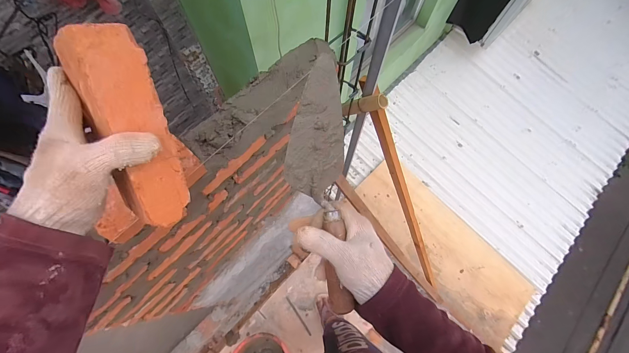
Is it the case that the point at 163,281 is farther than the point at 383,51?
No

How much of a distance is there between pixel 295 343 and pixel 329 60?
3.858ft

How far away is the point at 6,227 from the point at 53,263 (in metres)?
0.04

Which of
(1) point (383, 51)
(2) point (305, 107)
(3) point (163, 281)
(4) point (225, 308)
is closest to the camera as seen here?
(2) point (305, 107)

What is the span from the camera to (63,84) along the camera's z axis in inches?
11.13

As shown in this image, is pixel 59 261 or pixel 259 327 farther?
pixel 259 327

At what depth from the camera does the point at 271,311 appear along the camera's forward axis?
1.22m

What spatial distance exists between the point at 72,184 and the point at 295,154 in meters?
0.21

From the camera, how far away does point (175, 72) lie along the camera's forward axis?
201.1cm

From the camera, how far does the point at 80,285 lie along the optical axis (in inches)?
10.32

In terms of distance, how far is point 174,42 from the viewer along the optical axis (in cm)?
181.6

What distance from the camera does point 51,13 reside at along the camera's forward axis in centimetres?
128.5

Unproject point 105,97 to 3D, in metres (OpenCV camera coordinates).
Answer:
(-0.179, -0.068, 0.241)

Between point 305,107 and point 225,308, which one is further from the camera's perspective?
point 225,308

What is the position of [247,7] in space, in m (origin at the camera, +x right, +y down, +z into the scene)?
(-0.294, -0.737, 1.224)

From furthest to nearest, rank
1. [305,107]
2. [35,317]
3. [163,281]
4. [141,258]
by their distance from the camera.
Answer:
1. [163,281]
2. [141,258]
3. [305,107]
4. [35,317]

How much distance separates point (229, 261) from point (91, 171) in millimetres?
873

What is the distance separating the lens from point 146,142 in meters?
0.26

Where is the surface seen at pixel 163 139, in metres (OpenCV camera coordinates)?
(-0.152, -0.037, 0.282)

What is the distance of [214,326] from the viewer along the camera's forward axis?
2.01 metres

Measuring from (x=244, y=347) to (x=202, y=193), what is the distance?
780 millimetres

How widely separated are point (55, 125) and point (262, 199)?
63.3 cm

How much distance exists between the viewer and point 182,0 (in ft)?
5.15
